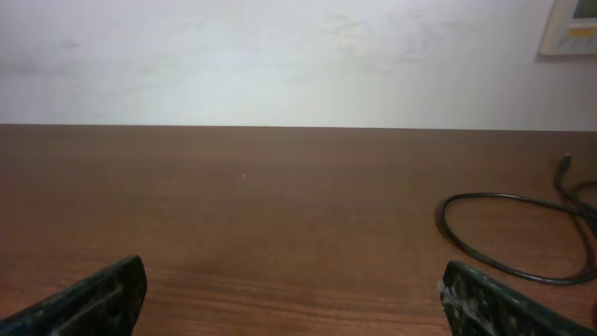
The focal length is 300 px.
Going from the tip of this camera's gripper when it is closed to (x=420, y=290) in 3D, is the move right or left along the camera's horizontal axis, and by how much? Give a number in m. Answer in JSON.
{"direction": "right", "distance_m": 0.117}

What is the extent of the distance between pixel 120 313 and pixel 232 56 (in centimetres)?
56.3

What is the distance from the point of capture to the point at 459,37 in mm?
517

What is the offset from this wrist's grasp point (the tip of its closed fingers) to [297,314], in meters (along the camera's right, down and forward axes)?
(0.001, 0.096, 0.173)

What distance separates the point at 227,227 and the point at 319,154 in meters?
0.222

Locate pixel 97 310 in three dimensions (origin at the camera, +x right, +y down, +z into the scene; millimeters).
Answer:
(-47, 34, 71)

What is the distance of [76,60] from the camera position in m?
0.621

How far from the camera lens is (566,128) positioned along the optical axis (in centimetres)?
57.0

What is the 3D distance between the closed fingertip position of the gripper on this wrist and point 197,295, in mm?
233

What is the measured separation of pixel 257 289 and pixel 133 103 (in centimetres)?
54.5

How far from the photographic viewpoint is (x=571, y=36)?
0.488 metres

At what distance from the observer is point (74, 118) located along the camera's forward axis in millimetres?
690

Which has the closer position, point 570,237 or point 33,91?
point 570,237

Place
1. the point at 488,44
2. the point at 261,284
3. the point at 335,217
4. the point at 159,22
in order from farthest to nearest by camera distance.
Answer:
the point at 159,22 > the point at 488,44 > the point at 335,217 > the point at 261,284

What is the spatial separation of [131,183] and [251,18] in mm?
349

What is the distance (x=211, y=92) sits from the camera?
2.037ft

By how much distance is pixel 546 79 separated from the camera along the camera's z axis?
1.747 feet

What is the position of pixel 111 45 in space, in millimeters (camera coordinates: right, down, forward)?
(-367, -241, 597)

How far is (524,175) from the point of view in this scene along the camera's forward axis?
17.61 inches

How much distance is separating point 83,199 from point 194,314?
284 mm

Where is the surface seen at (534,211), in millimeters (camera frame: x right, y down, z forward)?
(300, 56, 377)

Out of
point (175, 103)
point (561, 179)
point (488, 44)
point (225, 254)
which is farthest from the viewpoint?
point (175, 103)

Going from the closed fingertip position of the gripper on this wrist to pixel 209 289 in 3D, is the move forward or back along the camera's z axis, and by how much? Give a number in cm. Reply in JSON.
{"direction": "forward", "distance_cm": 19.8}

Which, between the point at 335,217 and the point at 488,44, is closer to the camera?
the point at 335,217

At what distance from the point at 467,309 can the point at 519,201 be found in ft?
1.302

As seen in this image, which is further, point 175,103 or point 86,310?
point 175,103

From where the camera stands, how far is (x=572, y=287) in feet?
0.920
